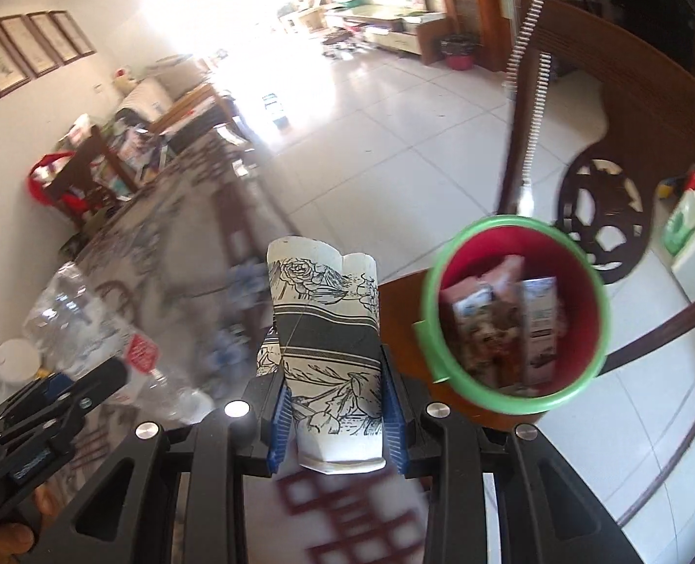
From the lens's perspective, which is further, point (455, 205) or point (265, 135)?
point (265, 135)

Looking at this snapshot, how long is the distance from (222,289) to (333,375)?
279 mm

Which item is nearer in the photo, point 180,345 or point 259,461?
point 259,461

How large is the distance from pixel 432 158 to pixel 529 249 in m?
1.148

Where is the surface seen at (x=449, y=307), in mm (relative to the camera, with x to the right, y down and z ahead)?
(136, 33, 384)

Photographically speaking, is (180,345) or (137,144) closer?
(180,345)

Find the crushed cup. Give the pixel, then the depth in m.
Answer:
(325,321), 0.108 m

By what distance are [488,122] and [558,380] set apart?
1.558 meters

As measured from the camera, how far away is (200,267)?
37.2 centimetres

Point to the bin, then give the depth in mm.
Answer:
[437, 287], 346 mm

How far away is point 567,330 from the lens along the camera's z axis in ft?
1.160

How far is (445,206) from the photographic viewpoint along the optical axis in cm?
120.6

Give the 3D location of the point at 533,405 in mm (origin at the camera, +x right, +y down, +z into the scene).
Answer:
(187, 123, 241)

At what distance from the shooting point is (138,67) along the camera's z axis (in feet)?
6.769

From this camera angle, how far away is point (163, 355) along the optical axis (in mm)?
323

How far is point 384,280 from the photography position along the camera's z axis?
3.715 feet

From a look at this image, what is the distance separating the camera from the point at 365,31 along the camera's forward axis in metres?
2.177

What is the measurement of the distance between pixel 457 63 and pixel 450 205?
1.426 meters

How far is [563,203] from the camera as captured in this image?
13.74 inches
